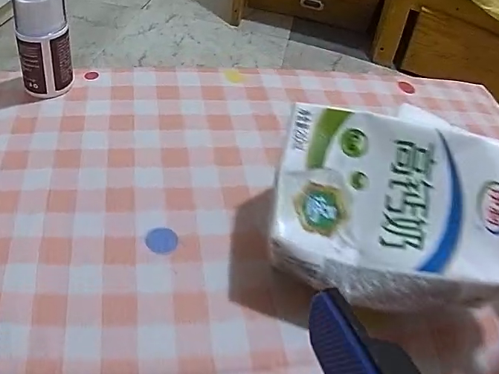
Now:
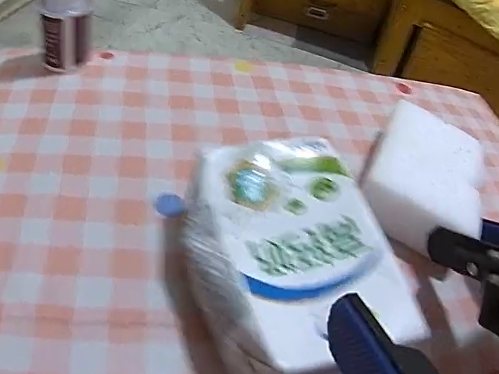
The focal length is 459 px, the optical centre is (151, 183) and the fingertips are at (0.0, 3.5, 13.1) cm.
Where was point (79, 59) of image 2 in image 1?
[61, 83]
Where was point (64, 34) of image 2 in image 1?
[42, 58]
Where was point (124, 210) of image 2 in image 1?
[114, 244]
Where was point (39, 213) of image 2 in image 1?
[24, 256]
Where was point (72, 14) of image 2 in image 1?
[49, 36]
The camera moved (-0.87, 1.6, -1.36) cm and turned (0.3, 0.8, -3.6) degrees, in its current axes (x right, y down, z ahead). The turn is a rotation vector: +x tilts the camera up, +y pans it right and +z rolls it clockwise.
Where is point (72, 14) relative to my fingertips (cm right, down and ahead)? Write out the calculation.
Same point in image 1: (49, 36)
Lens distortion: large, but it mostly cancels out here
Corrected for the turn = (49, 36) rotated by (-0.3, -0.8, 3.6) degrees = (52, 32)
Disparity in x = 52 - 72 = -20 px
Pixels from centre = 52 - 151 = -99 px
Depth = (focal length * move right - pixels from centre * move ahead) / disparity = (459 * (-0.87) - (-99) * (-1.36)) / (-20) = (-399.33 - 134.64) / (-20) = -533.97 / (-20) = 26.7 cm
Right of the camera: about -4.9 cm
Down from the camera: about -10.4 cm
Offset = (right, down, depth) - fingertips = (-4.9, -10.4, 26.7) - (0.0, 3.5, 13.1) = (-4.9, -13.9, 13.6) cm
Is that point where the fingertips would close? no
